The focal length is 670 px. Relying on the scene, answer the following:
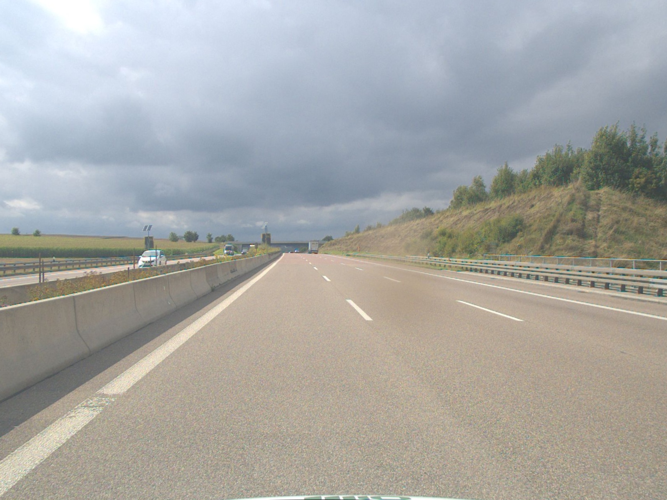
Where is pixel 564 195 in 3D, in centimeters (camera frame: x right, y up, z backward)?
(2113, 475, -6203)

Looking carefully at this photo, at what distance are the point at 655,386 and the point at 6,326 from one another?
7.35 metres

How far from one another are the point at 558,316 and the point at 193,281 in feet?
33.7

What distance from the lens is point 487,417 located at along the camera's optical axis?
20.7 feet

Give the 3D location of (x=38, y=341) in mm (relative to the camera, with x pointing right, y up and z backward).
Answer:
(-3469, -1021, -7869)

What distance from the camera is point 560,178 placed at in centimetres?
7268

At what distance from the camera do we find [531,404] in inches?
272

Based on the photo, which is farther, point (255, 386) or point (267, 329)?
point (267, 329)

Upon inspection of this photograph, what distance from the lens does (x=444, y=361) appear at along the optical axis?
372 inches

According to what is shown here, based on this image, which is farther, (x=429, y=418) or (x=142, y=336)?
(x=142, y=336)

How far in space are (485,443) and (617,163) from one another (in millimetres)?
65254

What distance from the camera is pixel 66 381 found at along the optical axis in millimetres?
7579

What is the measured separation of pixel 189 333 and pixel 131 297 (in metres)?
1.34

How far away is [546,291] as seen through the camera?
2677 cm

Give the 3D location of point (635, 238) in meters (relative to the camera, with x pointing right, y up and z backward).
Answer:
(24.54, 0.93, -55.23)

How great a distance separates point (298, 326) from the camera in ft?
44.0

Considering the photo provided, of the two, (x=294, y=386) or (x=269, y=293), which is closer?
(x=294, y=386)

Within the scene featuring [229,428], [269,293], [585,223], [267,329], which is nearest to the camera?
[229,428]

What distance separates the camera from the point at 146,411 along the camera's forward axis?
6.23m

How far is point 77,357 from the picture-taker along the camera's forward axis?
28.7ft

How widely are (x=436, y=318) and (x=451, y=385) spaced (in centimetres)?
777

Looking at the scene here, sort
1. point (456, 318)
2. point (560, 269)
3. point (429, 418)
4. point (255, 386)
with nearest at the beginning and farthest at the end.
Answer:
1. point (429, 418)
2. point (255, 386)
3. point (456, 318)
4. point (560, 269)

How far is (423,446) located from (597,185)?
2615 inches
